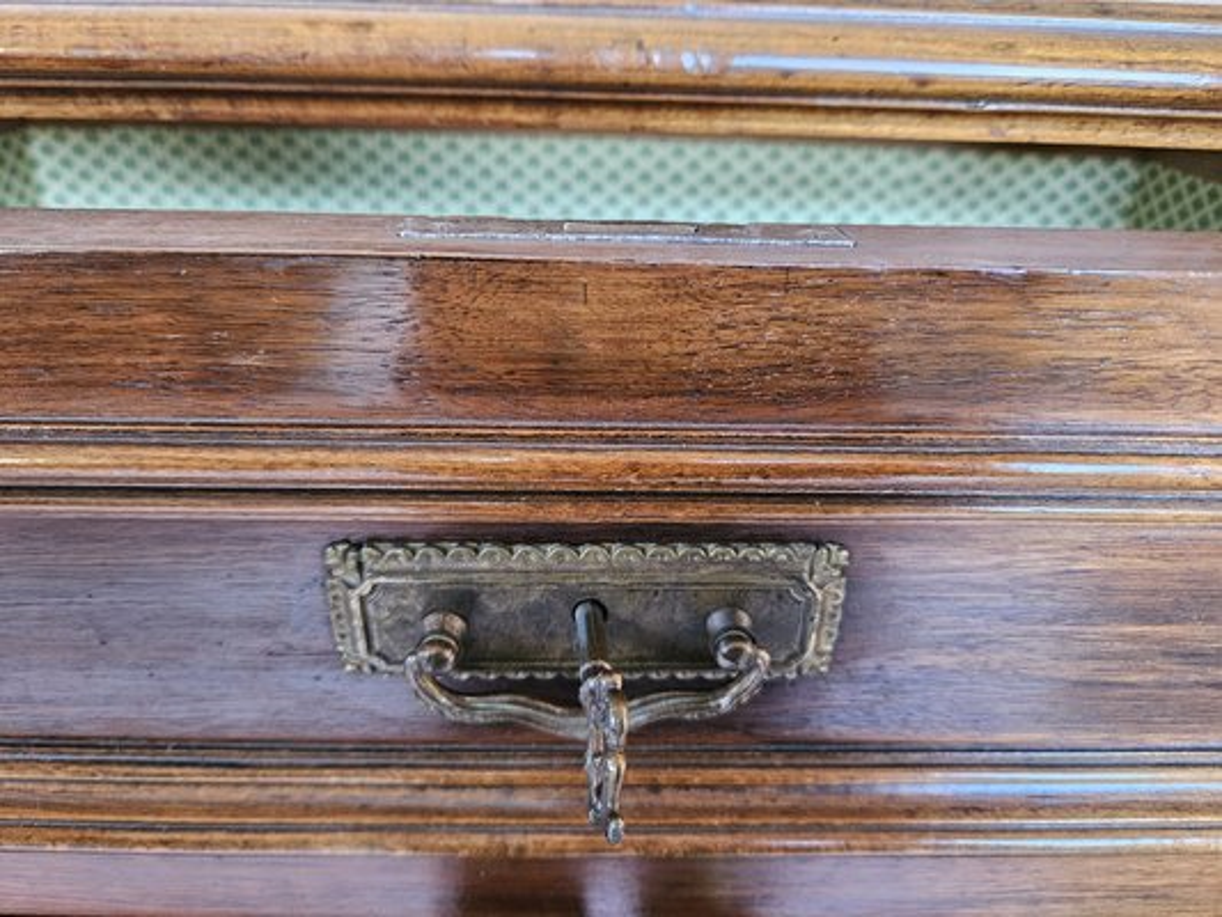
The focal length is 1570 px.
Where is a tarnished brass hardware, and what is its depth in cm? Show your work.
Pixel: (585, 629)
Edges: (333, 629), (833, 633)
Apparent span = sqrt((833 - 333)^2 + (633 - 629)^2) = 500 px
Real span: about 10.7 cm
Distance = focal length * real span / apparent span = 1570 * 10.7 / 500 = 33.6 cm
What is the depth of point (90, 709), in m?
0.354
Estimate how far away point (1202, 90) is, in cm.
32.7
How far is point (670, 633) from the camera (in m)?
0.343
